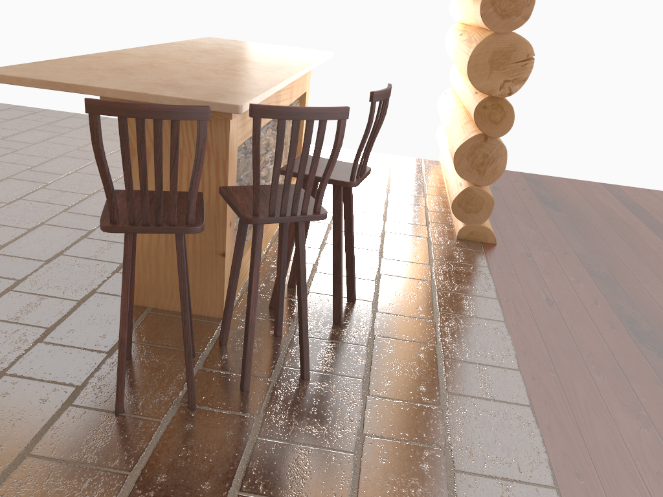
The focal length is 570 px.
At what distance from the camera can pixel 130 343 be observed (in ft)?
9.00

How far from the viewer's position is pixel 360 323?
334 cm

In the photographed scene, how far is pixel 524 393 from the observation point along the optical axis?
2870 mm

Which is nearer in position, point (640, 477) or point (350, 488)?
point (350, 488)

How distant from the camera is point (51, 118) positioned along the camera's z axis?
7.11m

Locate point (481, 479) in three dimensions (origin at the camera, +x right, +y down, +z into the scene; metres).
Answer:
(0.60, 0.93, 2.31)

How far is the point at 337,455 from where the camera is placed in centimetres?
235

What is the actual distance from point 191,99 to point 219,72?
0.93m

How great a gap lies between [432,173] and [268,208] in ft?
14.4

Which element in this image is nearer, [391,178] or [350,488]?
[350,488]

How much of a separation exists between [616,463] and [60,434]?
2326 millimetres

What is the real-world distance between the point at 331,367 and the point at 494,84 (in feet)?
8.20

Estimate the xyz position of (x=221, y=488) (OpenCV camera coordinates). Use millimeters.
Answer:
(-408, 891, 2134)

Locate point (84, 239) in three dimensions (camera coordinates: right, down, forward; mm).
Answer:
(-1713, -61, 3983)

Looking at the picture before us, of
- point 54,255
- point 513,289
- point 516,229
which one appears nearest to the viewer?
point 54,255

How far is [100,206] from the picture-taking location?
458 centimetres

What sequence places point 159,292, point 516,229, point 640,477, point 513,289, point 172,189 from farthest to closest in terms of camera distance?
1. point 516,229
2. point 513,289
3. point 159,292
4. point 640,477
5. point 172,189

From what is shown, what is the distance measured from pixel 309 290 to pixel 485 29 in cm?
256

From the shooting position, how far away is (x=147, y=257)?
313 centimetres

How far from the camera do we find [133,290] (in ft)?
8.49

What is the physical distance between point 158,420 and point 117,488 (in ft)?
1.23

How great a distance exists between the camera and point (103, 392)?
8.37 ft
